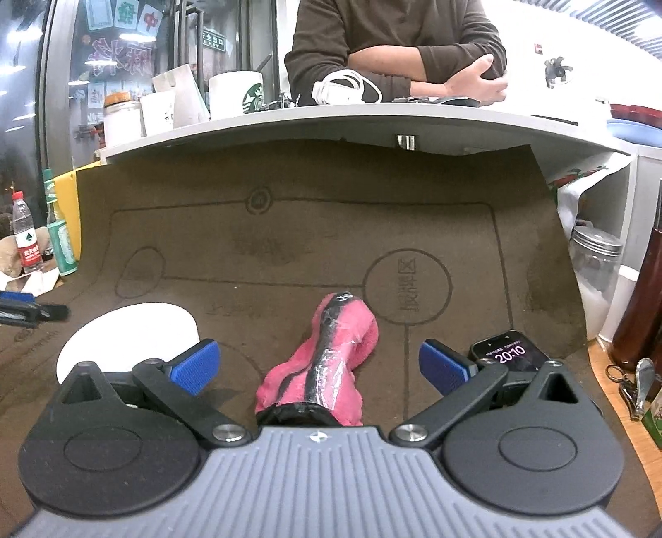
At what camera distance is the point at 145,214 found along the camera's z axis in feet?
1.47

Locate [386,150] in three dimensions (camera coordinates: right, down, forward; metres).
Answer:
(0.081, -0.184, 0.407)

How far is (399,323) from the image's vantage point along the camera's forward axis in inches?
12.67

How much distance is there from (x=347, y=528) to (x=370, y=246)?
0.36 meters

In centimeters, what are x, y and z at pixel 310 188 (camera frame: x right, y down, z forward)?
(-2.6, -12.5, 40.6)

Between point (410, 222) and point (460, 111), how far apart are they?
0.507 feet

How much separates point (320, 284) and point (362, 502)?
1.099 ft

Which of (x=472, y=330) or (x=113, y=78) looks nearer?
(x=472, y=330)

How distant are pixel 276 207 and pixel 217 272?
0.12m

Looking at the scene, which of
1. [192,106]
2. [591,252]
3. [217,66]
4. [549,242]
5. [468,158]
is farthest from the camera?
[217,66]

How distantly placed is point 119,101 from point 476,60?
0.62 meters

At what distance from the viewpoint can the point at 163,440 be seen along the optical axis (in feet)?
0.17

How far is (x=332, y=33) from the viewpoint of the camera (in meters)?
0.42

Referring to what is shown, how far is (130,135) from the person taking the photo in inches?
17.22

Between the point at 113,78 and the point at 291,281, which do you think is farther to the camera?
the point at 113,78

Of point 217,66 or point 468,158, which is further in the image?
point 217,66

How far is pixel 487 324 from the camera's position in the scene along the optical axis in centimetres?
29.7

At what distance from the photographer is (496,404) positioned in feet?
0.27

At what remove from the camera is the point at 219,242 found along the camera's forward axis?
0.42m

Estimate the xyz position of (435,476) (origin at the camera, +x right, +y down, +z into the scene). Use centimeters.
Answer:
(1.9, 3.6, 4.6)

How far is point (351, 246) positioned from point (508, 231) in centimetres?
20.0

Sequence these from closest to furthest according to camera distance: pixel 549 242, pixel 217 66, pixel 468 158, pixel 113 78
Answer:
pixel 549 242 → pixel 468 158 → pixel 113 78 → pixel 217 66

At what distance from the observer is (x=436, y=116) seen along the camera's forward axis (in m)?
0.30
